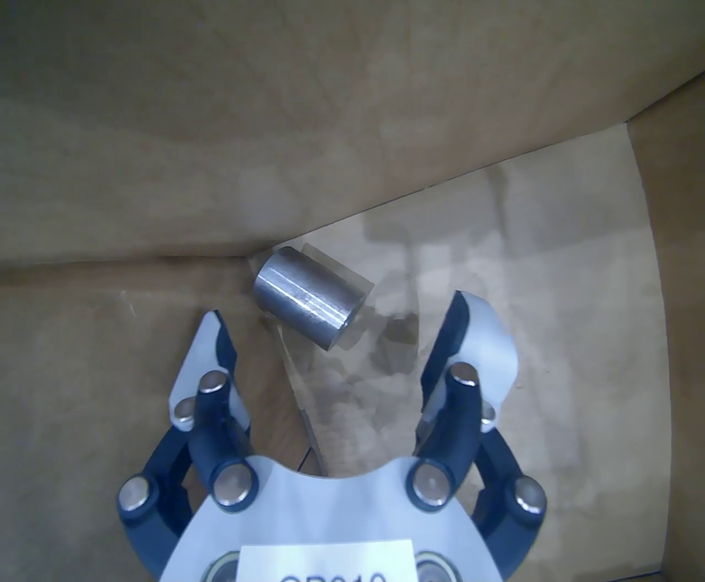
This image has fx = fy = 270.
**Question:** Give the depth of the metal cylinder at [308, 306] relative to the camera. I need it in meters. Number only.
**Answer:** 0.134

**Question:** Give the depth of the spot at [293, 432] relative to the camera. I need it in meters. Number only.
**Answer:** 0.181

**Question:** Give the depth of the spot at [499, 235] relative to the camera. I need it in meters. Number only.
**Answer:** 0.149

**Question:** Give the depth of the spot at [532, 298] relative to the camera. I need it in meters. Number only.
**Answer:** 0.144

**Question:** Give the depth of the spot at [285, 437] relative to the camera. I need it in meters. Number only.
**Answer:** 0.172

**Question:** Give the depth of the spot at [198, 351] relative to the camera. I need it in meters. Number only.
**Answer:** 0.096

